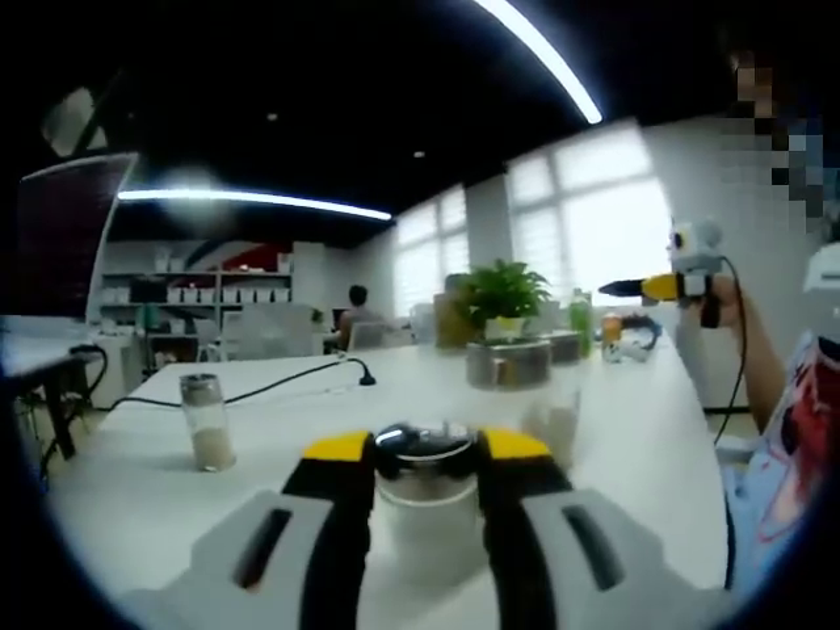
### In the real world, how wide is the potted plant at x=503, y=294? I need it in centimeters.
about 28.7 centimeters

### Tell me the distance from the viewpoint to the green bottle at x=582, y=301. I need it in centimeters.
about 74.4 centimeters

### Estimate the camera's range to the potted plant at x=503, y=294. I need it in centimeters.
about 101.8 centimeters

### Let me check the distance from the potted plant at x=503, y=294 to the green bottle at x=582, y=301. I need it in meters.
about 0.331 meters

